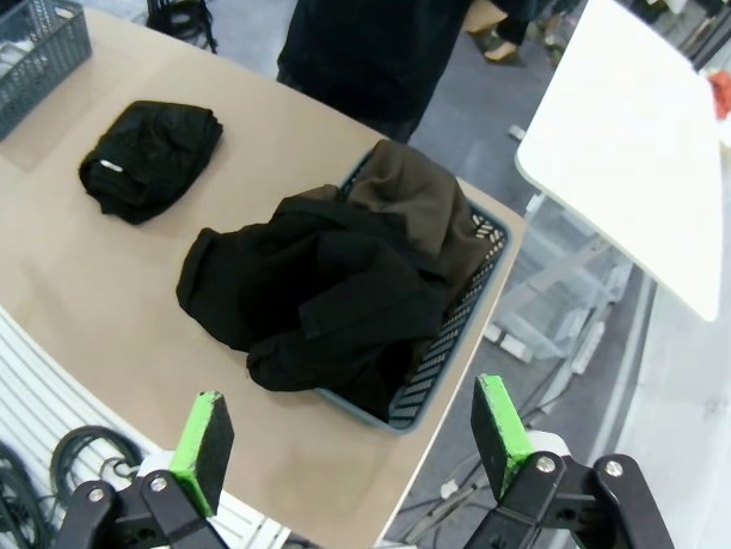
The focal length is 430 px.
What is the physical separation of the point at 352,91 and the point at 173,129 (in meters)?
0.386

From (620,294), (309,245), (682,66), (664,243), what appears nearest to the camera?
(309,245)

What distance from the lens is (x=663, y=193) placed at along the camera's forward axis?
2.797 ft

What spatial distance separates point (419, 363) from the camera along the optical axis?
53.7 centimetres

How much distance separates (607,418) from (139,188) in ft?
6.000

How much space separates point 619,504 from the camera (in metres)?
0.075

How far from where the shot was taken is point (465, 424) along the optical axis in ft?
4.926

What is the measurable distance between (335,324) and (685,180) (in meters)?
1.064

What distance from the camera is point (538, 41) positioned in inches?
96.73

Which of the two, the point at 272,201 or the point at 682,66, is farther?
the point at 682,66

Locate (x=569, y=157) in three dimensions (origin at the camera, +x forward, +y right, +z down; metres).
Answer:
(0.814, 0.422, -0.244)

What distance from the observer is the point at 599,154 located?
84.2 cm

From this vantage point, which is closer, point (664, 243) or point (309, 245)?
point (309, 245)

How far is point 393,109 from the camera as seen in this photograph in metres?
0.877

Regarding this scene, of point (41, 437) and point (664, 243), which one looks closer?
point (41, 437)

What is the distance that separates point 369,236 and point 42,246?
525 millimetres

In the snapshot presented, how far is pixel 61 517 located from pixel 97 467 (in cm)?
12.7

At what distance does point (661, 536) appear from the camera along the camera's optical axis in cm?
6.3

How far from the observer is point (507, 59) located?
7.439ft

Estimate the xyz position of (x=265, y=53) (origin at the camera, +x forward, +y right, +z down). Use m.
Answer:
(1.942, -0.498, -1.102)

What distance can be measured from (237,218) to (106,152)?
0.230 meters

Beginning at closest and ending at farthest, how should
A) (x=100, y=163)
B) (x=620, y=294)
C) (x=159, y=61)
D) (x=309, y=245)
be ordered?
(x=309, y=245) → (x=100, y=163) → (x=159, y=61) → (x=620, y=294)

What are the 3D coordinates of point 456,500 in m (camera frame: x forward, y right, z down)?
(1.367, 0.321, 0.794)
